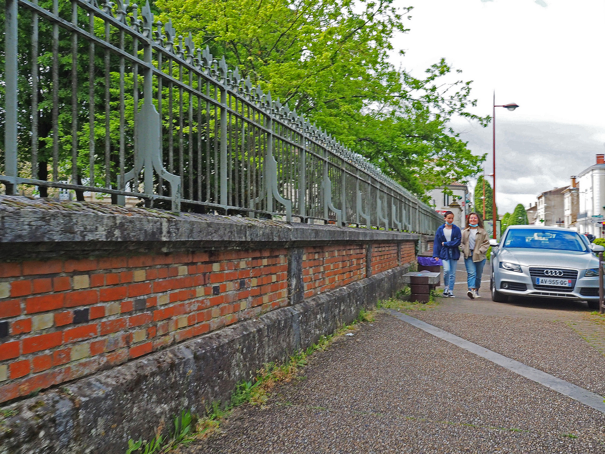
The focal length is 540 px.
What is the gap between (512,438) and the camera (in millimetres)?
3252

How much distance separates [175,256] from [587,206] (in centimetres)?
8639

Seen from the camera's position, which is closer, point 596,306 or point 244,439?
point 244,439

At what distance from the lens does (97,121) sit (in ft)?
10.0

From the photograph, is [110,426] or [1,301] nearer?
[1,301]

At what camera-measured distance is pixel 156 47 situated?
3.27 meters

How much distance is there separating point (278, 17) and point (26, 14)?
14319mm

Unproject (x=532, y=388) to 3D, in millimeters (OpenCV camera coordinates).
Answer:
(1825, 1282, 4312)

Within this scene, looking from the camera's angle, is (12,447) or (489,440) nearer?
(12,447)

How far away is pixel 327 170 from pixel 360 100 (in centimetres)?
1224

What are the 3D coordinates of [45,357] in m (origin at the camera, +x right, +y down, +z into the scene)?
(-1.08, 0.55, 2.28)

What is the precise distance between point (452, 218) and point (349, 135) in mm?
7267

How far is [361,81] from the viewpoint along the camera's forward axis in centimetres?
1761

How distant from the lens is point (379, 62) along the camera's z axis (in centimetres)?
1881

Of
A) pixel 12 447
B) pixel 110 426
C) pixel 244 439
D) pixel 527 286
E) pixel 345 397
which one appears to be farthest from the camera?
pixel 527 286

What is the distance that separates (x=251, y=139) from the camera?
4.74m

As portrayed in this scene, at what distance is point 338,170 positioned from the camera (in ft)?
24.7

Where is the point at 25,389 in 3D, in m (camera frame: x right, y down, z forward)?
(-1.11, 0.65, 2.17)

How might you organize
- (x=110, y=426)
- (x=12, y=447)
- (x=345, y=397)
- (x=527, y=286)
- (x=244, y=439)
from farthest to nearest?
1. (x=527, y=286)
2. (x=345, y=397)
3. (x=244, y=439)
4. (x=110, y=426)
5. (x=12, y=447)

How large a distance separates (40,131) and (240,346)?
77.8 inches

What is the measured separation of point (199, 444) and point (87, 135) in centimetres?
217

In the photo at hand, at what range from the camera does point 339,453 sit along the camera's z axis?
9.86 ft

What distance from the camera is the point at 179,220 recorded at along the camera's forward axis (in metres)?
3.16
